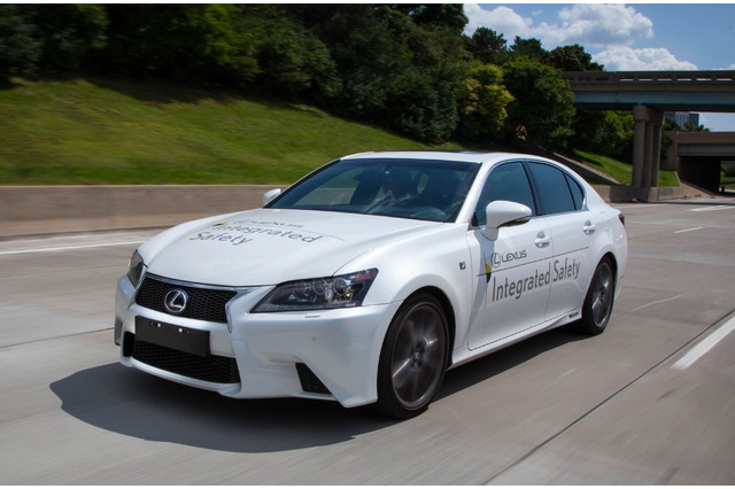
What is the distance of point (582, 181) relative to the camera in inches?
283

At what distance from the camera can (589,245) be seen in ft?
21.8

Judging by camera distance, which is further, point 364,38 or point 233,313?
point 364,38

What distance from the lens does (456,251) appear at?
4.88 metres

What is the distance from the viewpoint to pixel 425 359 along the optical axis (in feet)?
15.3

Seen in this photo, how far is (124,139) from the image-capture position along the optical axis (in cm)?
2130

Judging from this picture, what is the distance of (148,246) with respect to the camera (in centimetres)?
497

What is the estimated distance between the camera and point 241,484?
3.56 meters

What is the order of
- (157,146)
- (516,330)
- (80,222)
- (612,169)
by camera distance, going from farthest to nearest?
(612,169) → (157,146) → (80,222) → (516,330)

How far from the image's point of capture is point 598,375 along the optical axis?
576 cm

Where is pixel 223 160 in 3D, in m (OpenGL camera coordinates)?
(-4.39, 2.57, -23.62)

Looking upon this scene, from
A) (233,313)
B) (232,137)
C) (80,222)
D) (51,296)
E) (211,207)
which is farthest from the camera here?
(232,137)

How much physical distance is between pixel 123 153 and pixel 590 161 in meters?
57.9

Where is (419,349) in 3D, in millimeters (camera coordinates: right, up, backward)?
(312, -627, -4629)

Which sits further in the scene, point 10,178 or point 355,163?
point 10,178

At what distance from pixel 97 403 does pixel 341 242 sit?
1.74m

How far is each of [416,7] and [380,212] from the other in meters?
69.7

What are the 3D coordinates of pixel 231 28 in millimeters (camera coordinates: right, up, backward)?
(-5799, 9224, -33031)

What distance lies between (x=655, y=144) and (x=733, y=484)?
206 ft

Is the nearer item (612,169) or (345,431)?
(345,431)

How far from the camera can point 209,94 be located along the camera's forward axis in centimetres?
3241

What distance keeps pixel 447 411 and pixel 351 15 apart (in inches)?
1669

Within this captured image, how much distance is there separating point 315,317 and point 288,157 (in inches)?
967
